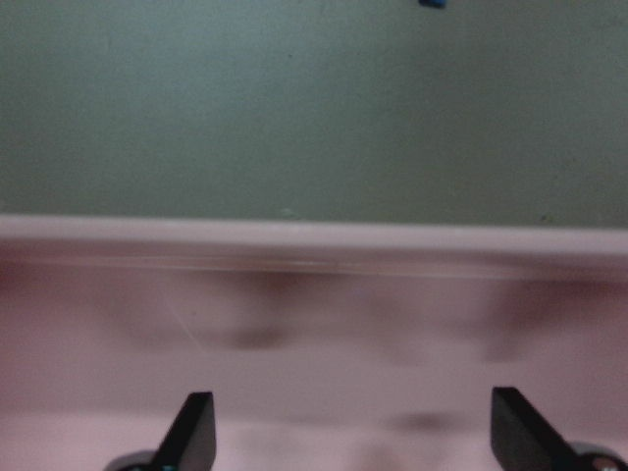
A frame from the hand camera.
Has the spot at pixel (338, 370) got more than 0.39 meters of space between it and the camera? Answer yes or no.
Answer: no
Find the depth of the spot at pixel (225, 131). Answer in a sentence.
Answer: The distance between the camera and the spot at pixel (225, 131) comes out to 0.184 meters.
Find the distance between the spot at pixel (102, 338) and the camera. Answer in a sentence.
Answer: Relative to the camera, the spot at pixel (102, 338) sits at a depth of 0.178 meters.
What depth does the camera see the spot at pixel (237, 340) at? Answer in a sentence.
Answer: From where the picture was taken, the spot at pixel (237, 340) is about 0.175 meters away.
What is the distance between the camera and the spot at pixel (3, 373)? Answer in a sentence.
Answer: The spot at pixel (3, 373) appears at a camera distance of 0.180 meters.
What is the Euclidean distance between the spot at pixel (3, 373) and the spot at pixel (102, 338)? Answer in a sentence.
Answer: In the real scene, the spot at pixel (3, 373) and the spot at pixel (102, 338) are separated by 0.044 meters, point to point.
